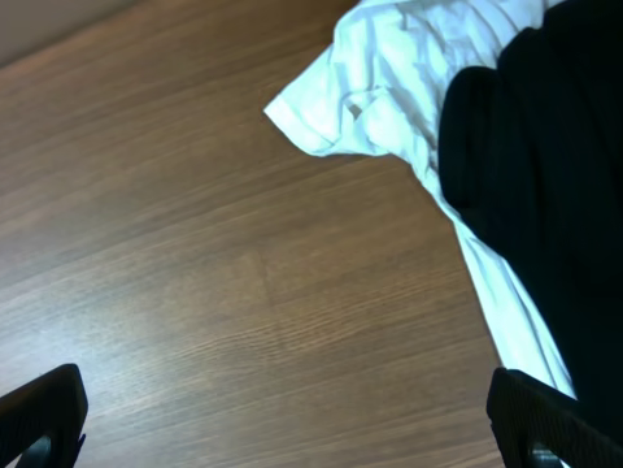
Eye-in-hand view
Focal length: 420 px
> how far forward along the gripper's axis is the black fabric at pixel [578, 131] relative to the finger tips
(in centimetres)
25.1cm.
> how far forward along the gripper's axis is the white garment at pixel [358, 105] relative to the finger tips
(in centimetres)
31.1cm.
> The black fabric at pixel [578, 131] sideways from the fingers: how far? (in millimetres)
Right 214mm.
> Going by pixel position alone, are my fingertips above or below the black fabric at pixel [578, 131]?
Below.
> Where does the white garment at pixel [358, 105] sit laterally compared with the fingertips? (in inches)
Right 2.1in.
